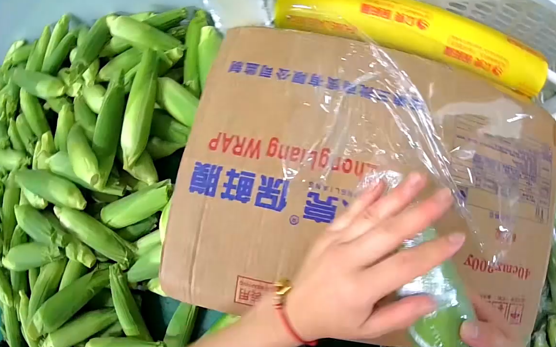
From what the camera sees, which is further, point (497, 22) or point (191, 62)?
point (191, 62)

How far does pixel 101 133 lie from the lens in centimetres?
49.9

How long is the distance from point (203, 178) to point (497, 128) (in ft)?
1.175

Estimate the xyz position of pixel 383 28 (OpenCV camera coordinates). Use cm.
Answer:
(12.8, -20.2, 35.1)

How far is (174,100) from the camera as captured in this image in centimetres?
55.1

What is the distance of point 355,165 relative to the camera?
12.14 inches

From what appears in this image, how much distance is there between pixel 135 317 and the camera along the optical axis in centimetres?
51.9

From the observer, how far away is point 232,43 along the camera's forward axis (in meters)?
0.354

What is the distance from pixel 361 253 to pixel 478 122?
0.252 metres

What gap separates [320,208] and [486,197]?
19.7 centimetres

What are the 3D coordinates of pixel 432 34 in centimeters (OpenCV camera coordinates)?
(19.3, -19.8, 33.3)

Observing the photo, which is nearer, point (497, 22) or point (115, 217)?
point (497, 22)

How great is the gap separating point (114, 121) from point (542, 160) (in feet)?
2.389

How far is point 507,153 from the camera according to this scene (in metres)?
0.291

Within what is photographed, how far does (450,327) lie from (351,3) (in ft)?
1.319

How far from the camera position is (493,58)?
31.8 centimetres

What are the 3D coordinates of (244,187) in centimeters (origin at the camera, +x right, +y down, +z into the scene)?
(-3.5, 1.4, 31.5)

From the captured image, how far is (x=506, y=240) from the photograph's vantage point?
0.271m

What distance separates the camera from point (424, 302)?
163 millimetres

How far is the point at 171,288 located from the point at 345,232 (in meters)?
0.211
